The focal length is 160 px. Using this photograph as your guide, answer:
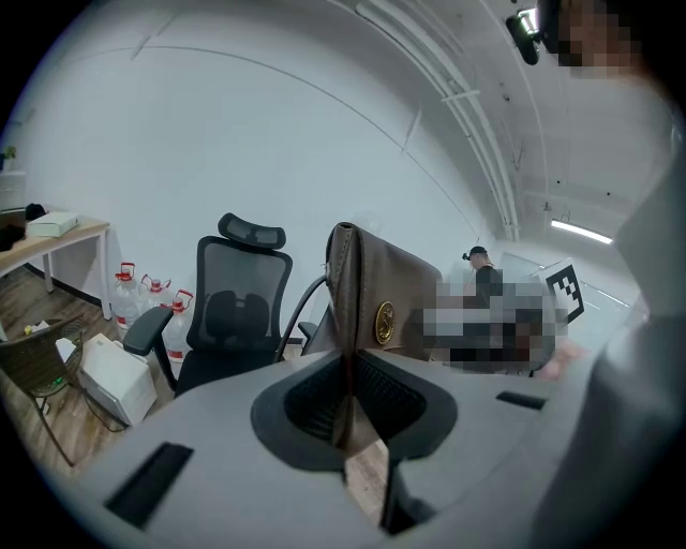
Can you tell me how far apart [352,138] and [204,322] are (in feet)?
5.168

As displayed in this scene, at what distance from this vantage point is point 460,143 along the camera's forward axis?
4.936 ft

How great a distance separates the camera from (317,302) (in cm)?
138.5

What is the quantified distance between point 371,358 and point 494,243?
5.115 meters

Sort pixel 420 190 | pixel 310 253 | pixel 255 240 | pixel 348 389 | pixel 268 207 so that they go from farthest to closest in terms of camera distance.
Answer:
pixel 420 190, pixel 310 253, pixel 268 207, pixel 255 240, pixel 348 389

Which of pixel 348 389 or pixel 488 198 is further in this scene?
pixel 488 198

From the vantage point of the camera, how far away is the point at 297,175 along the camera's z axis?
3.342 feet

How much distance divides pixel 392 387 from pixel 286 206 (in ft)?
3.956

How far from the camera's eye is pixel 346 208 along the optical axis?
50.14 inches

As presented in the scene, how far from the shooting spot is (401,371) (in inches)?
2.84

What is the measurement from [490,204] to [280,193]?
3.601m

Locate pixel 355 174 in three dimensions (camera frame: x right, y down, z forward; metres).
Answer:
(0.084, -0.810, 1.206)

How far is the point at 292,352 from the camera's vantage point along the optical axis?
1378mm

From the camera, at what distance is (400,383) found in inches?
2.51

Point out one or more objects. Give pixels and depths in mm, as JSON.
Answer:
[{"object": "chair", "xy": [235, 312], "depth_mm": 704}]

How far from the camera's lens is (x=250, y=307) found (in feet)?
2.484

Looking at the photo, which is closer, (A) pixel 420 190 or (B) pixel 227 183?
(B) pixel 227 183

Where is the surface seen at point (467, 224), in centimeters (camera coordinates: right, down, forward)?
(207.3, -81.4, 228.9)
